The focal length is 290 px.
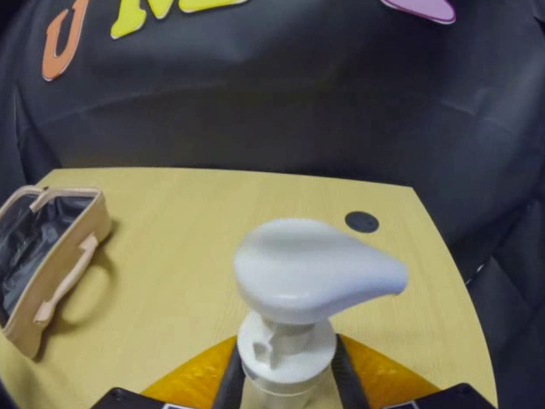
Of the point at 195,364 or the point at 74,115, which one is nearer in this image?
the point at 195,364

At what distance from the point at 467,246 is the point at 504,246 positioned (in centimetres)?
13.1

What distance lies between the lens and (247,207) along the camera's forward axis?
0.45m

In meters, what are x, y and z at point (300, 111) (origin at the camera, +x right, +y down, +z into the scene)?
(0.048, -0.187, 0.462)

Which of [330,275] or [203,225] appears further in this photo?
[203,225]

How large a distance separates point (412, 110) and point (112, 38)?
2.021 ft

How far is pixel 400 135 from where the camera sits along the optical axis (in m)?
0.46

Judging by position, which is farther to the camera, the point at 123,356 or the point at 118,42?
the point at 118,42

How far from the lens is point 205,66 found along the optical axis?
1.393 ft

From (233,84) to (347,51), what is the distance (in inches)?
8.18

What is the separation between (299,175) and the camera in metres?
0.54

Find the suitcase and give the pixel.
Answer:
(37, 269)

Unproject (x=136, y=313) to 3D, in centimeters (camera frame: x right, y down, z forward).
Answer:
(-16.0, 14.0, 26.6)

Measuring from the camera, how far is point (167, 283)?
31.0 centimetres

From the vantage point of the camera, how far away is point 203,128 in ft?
1.68

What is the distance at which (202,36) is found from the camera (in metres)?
0.39

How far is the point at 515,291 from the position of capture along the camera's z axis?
0.50 m

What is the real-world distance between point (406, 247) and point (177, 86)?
1.667 feet
